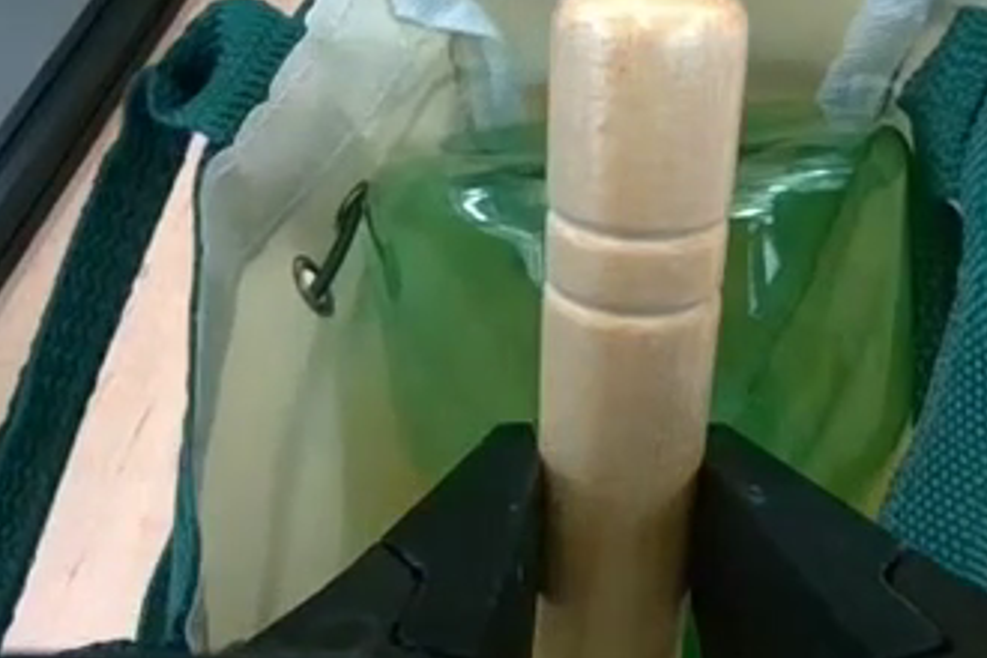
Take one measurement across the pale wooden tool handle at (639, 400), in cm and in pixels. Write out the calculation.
Actual span: about 1.6 cm
Endpoints: (542, 398), (707, 403)
Span in pixels = sqrt((707 - 542)^2 + (403 - 398)^2) = 165 px
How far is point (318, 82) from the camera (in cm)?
14.0
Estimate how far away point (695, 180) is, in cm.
8.3
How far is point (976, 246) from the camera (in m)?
0.124
